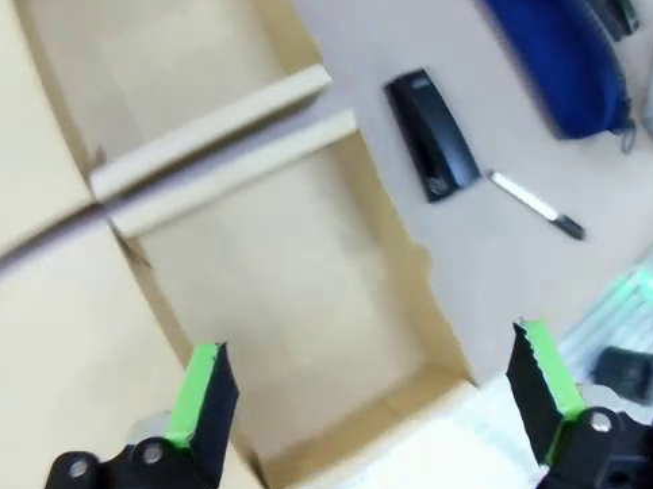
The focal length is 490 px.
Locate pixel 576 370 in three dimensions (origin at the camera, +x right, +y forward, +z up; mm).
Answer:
(390, 684, -203)

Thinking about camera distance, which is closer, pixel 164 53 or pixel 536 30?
pixel 164 53

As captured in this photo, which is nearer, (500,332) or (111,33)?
(111,33)

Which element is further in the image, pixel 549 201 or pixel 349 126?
pixel 549 201

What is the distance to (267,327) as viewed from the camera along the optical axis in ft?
1.346

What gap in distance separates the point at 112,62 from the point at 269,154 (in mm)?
178

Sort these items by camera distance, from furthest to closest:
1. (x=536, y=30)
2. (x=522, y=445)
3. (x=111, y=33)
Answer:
(x=522, y=445) → (x=536, y=30) → (x=111, y=33)

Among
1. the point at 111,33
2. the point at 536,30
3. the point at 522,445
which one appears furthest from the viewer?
the point at 522,445

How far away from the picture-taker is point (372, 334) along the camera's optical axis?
438 millimetres

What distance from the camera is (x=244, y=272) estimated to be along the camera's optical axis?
1.329ft

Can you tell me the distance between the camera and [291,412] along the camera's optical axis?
0.417 metres

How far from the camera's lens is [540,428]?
110 millimetres

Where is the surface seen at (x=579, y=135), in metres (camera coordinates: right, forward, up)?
(0.268, 0.464, 0.114)

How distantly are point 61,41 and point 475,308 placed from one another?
45.9 centimetres

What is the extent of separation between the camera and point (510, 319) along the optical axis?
1.573ft

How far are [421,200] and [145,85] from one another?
267mm

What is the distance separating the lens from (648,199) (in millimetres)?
540

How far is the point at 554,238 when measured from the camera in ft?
1.622

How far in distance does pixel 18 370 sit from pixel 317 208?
0.894ft

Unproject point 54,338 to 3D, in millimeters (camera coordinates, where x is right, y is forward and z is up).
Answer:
(-178, 284, -63)

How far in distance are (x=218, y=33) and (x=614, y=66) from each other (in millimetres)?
382

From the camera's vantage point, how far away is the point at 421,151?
16.85 inches

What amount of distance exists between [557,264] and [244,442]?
370mm
